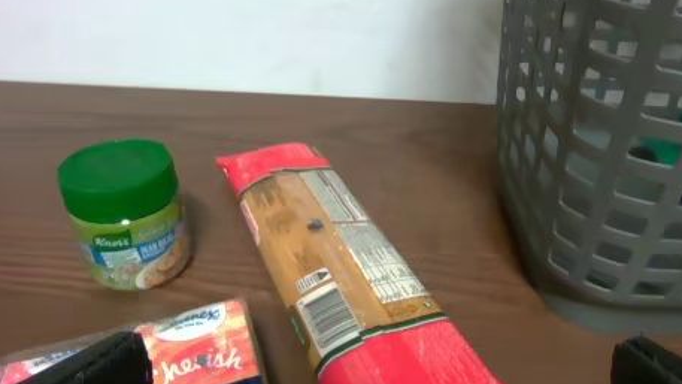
Tapping the jar on its left edge sends it which way, away from the centre or toward the centre of the image?
Answer:
Toward the centre.
Suppose a fan blew on the jar from the side that faces away from the centre of the picture. Which way would it get pushed, right or left?
Answer:
Right.
